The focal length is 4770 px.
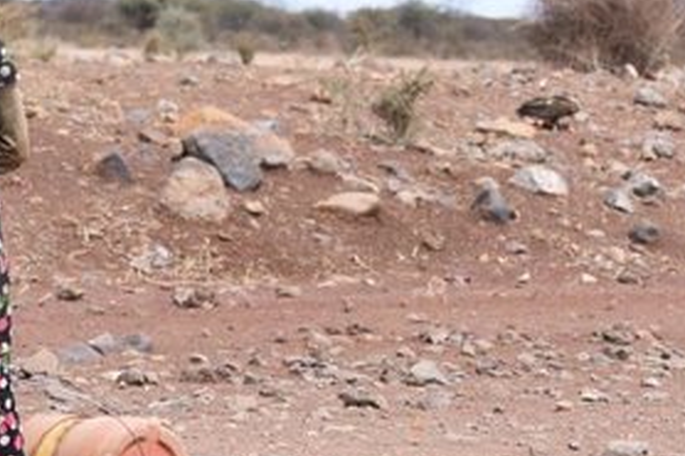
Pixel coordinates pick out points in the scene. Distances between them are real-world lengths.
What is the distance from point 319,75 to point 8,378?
21795 millimetres

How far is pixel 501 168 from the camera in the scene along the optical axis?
96.9 feet

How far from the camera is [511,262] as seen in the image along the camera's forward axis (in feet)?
87.0

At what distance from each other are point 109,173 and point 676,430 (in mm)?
9955

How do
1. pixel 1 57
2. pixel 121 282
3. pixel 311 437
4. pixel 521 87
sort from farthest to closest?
pixel 521 87, pixel 121 282, pixel 311 437, pixel 1 57

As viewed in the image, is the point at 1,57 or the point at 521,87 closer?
the point at 1,57

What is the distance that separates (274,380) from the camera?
1967cm

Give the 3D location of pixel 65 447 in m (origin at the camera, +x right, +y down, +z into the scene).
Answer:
(-0.73, 0.58, 12.54)

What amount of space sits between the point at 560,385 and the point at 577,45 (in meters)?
23.5

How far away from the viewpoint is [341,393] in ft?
62.2

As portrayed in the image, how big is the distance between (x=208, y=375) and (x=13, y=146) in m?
7.36

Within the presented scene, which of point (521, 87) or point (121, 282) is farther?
point (521, 87)

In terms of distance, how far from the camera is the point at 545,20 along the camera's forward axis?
43838 mm

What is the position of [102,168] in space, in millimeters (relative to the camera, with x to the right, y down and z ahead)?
(-1376, -339, 27282)

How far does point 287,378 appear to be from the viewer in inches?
782

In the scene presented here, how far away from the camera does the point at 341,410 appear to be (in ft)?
60.2

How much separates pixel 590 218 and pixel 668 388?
8.35 metres

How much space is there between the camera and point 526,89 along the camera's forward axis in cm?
3529

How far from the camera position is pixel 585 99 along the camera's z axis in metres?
34.7

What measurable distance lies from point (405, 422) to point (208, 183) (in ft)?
29.5

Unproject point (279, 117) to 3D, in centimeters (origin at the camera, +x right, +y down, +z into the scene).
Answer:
(-40, -71, 3065)

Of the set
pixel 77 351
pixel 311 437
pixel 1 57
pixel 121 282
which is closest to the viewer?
pixel 1 57

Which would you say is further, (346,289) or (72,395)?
(346,289)
